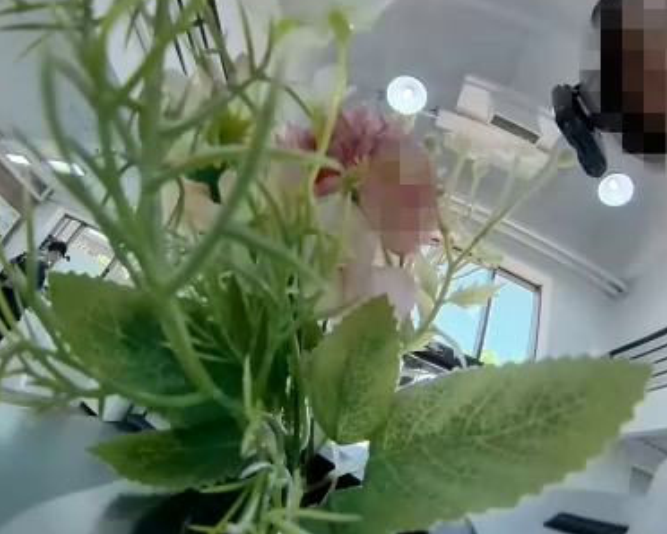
[request] Give me the range from the camera to point (499, 355). Roughly is fine. Write numbers in words.
[reply] three hundred seventy-two centimetres
[request] What's the z-distance of point (547, 310) from the camera? Roughly is fine. Write numbers in words.
[reply] three hundred ninety-seven centimetres
[request] Tell me the distance from the viewpoint to point (497, 301). Roughly is fine. Write numbers in words.
[reply] four hundred twenty-four centimetres
[request] Estimate the camera's range to point (483, 341). Roughly is fine. Write numbers in words.
[reply] three hundred eighty-two centimetres
